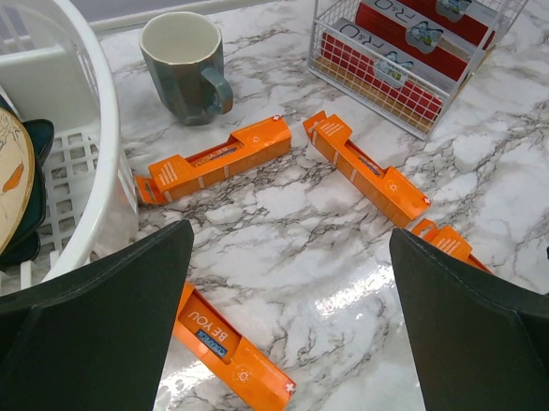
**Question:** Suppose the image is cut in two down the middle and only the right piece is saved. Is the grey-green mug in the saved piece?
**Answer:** No.

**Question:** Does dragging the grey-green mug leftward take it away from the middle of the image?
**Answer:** Yes.

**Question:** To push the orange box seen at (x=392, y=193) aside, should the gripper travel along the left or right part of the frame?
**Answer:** Right.

